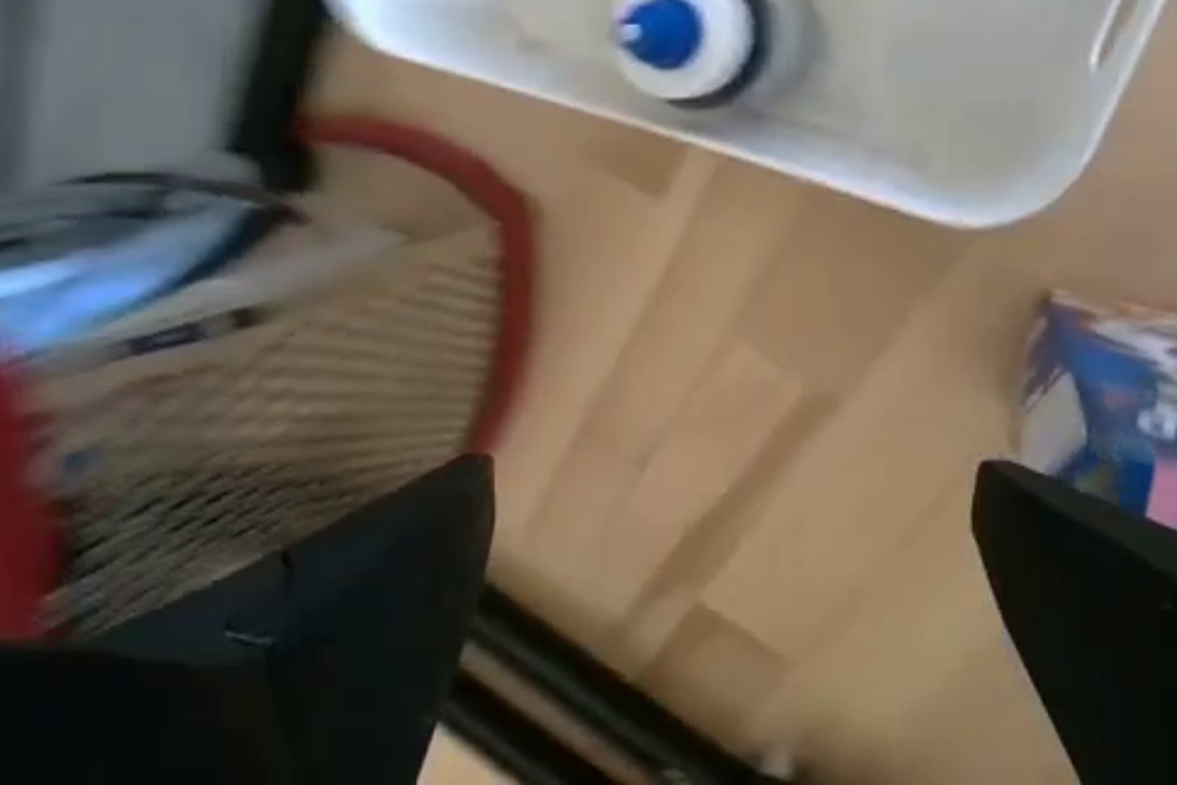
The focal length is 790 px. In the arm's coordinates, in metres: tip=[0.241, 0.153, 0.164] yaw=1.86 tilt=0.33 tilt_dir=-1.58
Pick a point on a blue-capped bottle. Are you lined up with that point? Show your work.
Blue-capped bottle: at (671, 30)
Where the gripper would land: (847, 288)
Offset right in the image ≈ -0.028 m
Offset up in the image ≈ 0.070 m
Image right, in the arm's axes = (cos(yaw), sin(yaw)) = (cos(1.86), sin(1.86)) = (-0.285, 0.958)
Image up, in the arm's axes = (-sin(yaw), cos(yaw)) = (-0.958, -0.285)
Move = offset right × image right + offset up × image up = -0.028 × (-0.285, 0.958) + 0.070 × (-0.958, -0.285) = (-0.059, -0.047) m
Target = tip + move = (0.241, 0.153) + (-0.059, -0.047) = (0.182, 0.106) m
Length of the move = √((-0.059)² + (-0.047)²) = 0.075 m
Lined up (within 0.02 m)? 0.075 ≥ 0.02, so no
